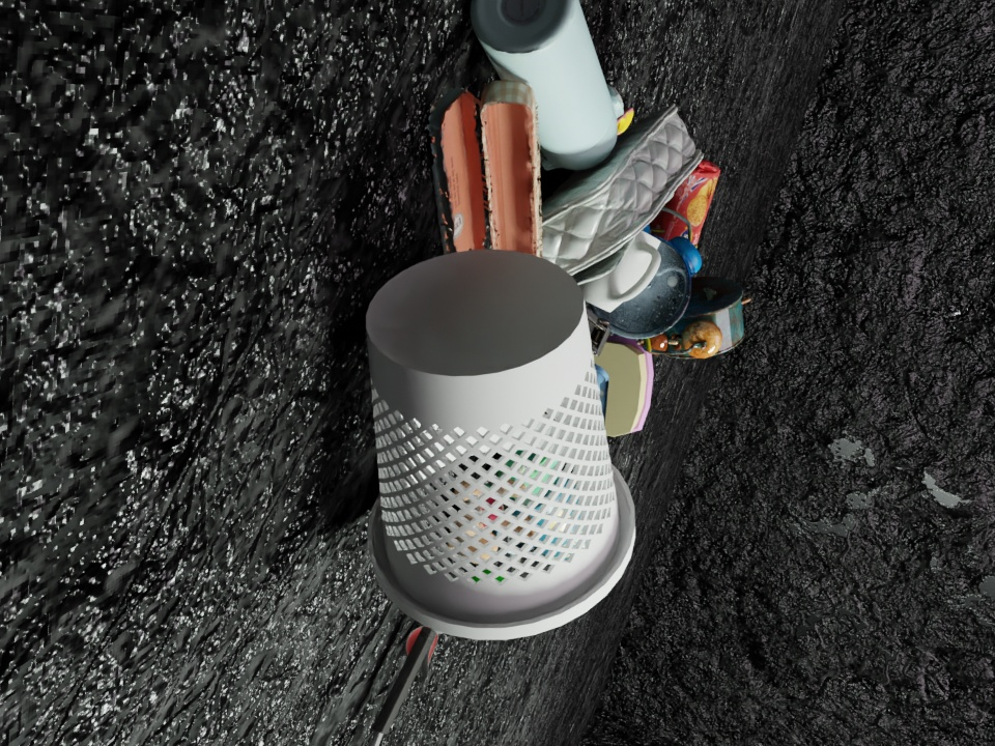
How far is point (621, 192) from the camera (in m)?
0.771
